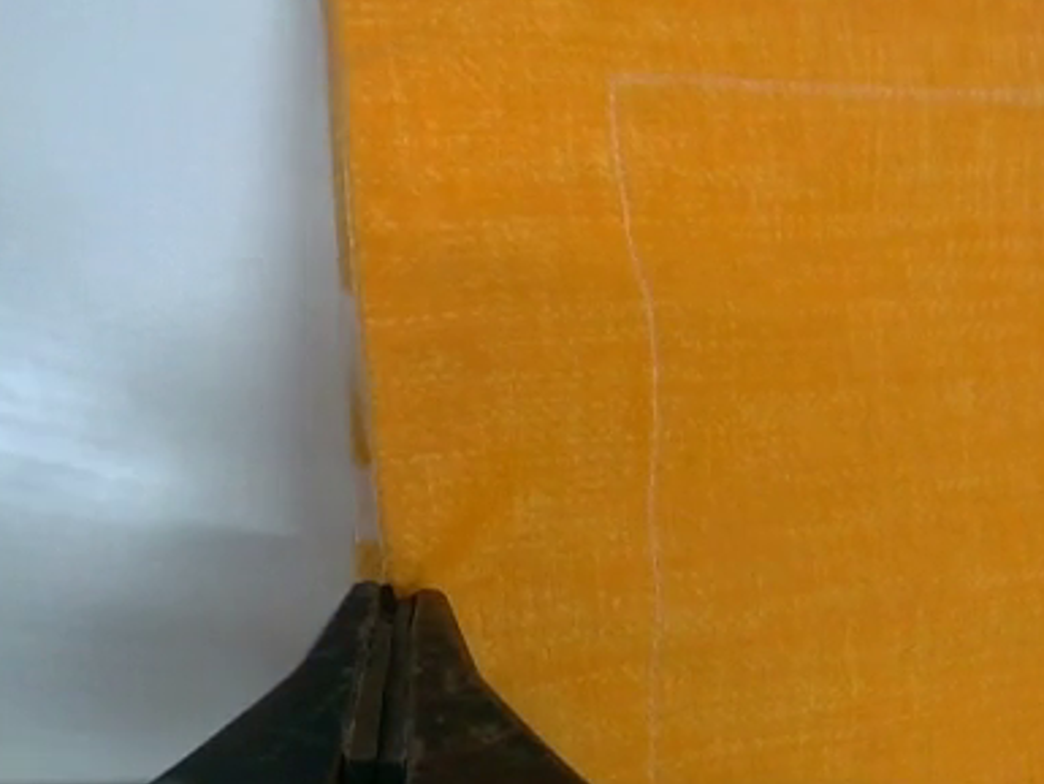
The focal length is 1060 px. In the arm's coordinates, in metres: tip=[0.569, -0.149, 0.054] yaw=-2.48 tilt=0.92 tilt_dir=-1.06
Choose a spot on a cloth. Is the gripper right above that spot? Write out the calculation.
Cloth: pixel (825, 188)
Going straight down, the gripper lands at: (389, 596)
Gap right in the image ~ 0.069 m
Gap up in the image ~ 0.064 m
Image right, in the arm's axes = (cos(yaw), sin(yaw)) = (cos(-2.48), sin(-2.48)) = (-0.789, -0.614)
Image up, in the arm's axes = (-sin(yaw), cos(yaw)) = (0.614, -0.789)
Move = gap right * image right + gap up * image up = 0.069 * (-0.789, -0.614) + 0.064 * (0.614, -0.789) = (-0.015, -0.093) m
New position = tip + move = (0.569, -0.149) + (-0.015, -0.093) = (0.554, -0.242) m
Length of the move = sqrt((-0.015)**2 + (-0.093)**2) = 0.094 m
Lined up (within 0.02 m)? 0.094 >= 0.02, so no
